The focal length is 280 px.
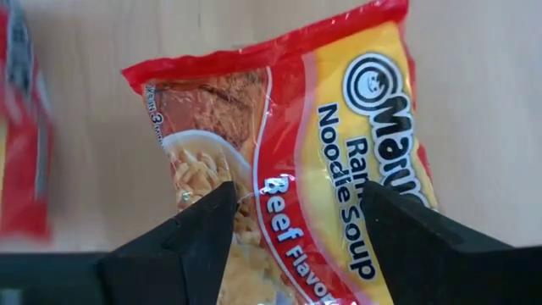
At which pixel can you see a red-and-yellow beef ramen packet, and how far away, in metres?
[296, 161], 0.102 metres

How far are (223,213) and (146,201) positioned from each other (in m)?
0.057

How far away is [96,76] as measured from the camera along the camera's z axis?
12.4 cm

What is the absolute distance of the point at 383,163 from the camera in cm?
10.2

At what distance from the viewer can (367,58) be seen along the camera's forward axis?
102 millimetres

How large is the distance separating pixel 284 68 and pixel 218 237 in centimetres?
6.4

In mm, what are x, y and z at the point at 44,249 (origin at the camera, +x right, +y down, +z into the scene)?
(-102, 44, 123)

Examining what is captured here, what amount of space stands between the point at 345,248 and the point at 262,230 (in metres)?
0.032

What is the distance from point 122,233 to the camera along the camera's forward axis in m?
0.124

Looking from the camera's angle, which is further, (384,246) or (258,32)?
(258,32)

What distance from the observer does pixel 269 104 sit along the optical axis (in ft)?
0.338

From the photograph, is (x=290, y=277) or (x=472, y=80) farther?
(x=472, y=80)

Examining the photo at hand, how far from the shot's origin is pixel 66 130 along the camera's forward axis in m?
0.124

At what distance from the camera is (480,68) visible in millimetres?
128

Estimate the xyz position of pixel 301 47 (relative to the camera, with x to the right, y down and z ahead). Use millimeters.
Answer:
(12, -40, 103)

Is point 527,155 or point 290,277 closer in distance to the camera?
point 290,277

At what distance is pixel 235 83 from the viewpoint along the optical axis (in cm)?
10.5

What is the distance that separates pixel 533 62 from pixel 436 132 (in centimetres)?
5.7
